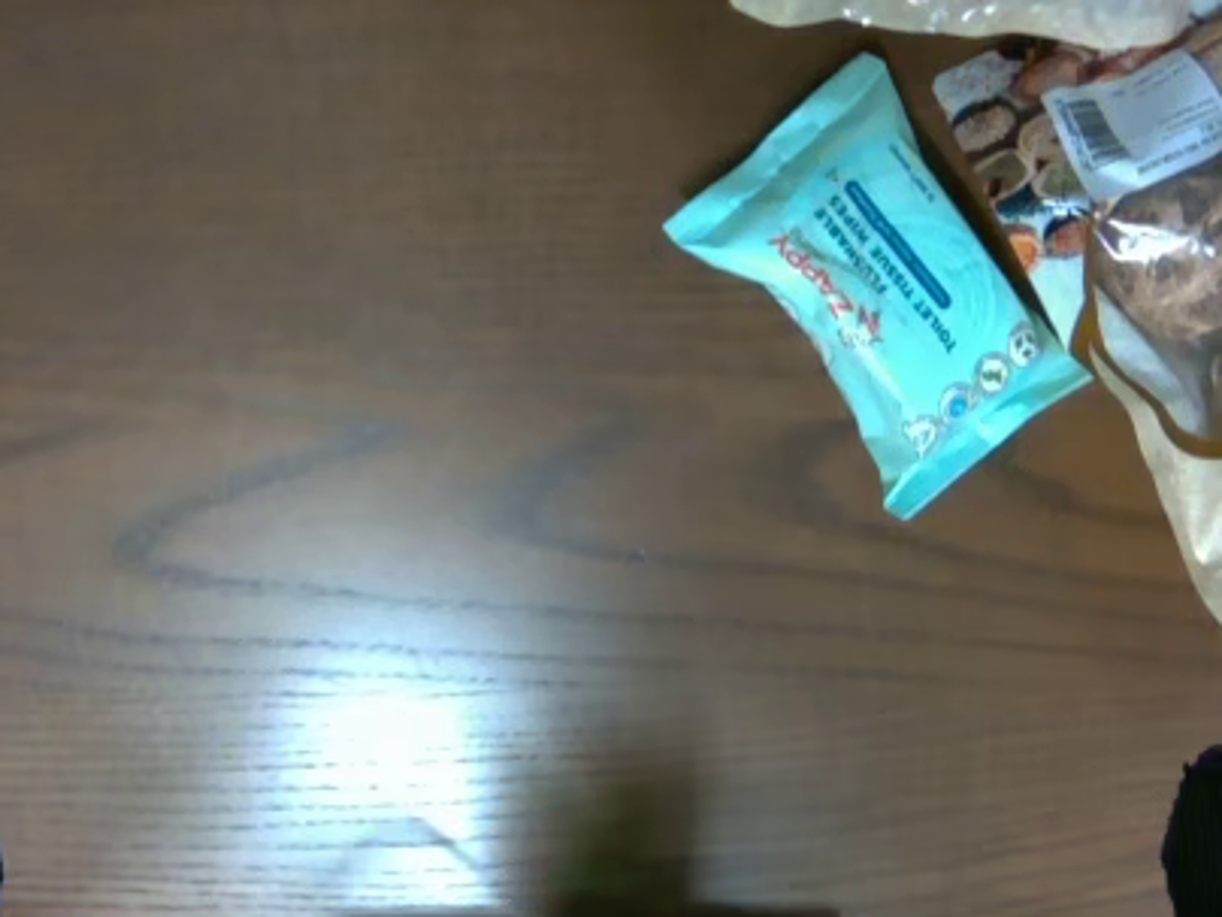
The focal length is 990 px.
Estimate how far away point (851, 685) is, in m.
0.360
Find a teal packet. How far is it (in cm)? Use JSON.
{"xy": [827, 222], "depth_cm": 30.1}
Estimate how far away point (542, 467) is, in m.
0.348
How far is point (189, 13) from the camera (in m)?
0.325
